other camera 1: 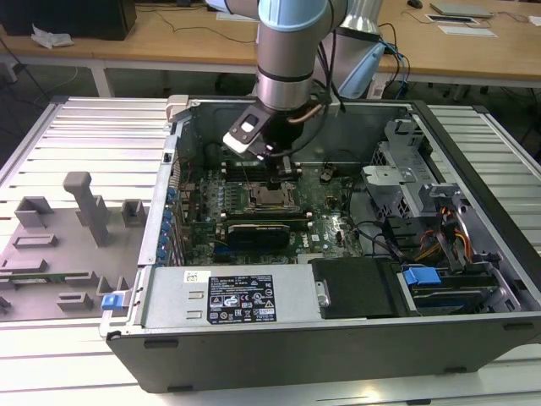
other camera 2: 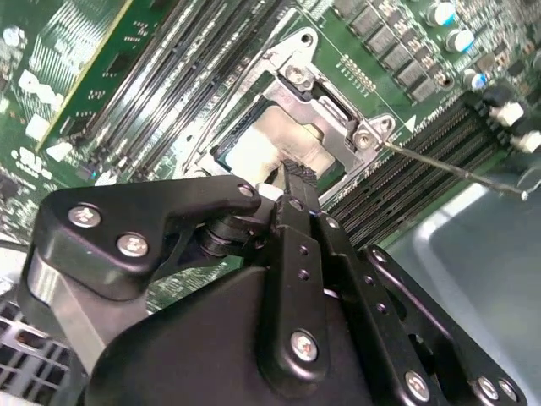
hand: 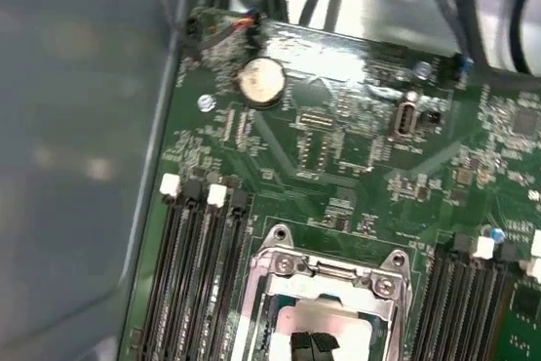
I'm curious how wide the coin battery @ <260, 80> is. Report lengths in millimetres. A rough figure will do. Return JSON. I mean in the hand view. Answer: {"estimate_mm": 22}
